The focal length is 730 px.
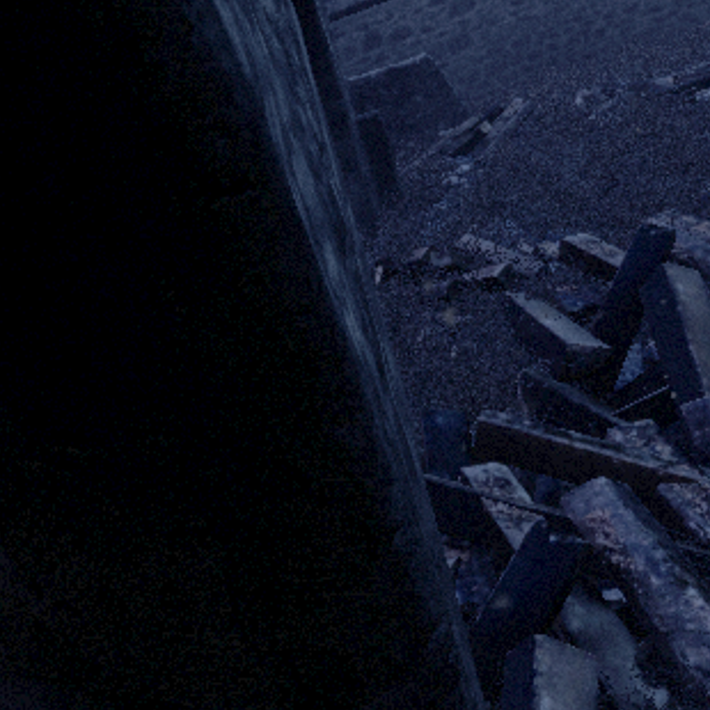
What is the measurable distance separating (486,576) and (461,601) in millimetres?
156

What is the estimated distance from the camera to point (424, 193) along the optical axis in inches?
382

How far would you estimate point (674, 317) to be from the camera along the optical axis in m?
4.14

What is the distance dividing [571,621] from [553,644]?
446mm

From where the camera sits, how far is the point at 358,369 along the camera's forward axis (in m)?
1.16

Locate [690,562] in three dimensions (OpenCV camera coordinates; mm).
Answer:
(1132, 724, 2816)

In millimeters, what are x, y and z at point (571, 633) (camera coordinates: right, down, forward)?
(712, 958, 2702)

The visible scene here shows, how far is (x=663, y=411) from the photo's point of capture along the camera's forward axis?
4.12 m

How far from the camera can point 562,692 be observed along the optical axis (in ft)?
7.35

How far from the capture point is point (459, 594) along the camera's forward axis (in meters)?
3.05

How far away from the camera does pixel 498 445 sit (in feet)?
11.8

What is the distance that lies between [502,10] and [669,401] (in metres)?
12.5

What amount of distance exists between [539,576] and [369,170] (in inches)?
278

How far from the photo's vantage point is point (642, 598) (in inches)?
108

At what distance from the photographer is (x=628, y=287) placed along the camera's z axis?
4.72 meters

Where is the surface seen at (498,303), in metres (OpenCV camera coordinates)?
(1.00, -0.38, 5.69)

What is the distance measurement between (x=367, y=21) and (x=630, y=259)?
11343 mm

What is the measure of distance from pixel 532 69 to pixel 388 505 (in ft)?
50.5
